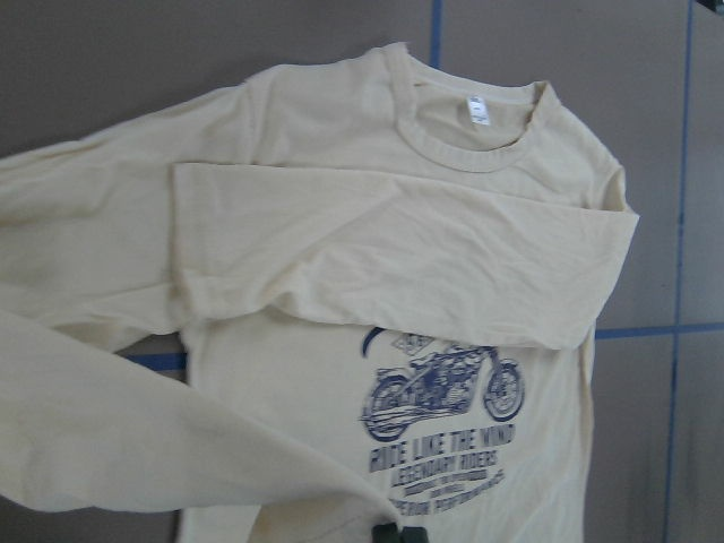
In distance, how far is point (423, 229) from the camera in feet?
1.357

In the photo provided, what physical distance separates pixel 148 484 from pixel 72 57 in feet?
0.746

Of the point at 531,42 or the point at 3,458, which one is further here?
the point at 531,42

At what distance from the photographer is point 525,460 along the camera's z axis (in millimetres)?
483

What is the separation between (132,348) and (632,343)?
515 mm

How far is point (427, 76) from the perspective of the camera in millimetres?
416

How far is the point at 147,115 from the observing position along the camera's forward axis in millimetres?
303

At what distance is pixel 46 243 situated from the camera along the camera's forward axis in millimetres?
276

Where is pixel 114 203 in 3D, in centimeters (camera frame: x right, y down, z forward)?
(-13.9, -4.0, 29.4)

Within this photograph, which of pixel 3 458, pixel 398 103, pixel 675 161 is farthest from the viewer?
pixel 675 161

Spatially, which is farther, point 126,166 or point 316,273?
point 316,273

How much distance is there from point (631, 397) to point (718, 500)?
275mm

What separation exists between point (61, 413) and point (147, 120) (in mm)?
179

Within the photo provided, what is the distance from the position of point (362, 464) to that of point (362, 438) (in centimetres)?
1.9

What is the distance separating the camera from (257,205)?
34.0 centimetres

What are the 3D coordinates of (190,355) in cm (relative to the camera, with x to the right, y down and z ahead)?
(-10.3, 4.9, 31.5)

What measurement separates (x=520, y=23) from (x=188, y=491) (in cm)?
46.7

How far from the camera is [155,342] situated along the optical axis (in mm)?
307

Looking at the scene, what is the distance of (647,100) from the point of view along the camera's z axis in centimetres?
59.5

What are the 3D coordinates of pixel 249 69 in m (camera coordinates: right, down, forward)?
(-0.072, -0.131, 0.336)

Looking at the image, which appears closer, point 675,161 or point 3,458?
point 3,458

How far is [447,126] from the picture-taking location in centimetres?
42.9

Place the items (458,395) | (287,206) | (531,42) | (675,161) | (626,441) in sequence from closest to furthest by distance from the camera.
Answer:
1. (287,206)
2. (458,395)
3. (531,42)
4. (626,441)
5. (675,161)
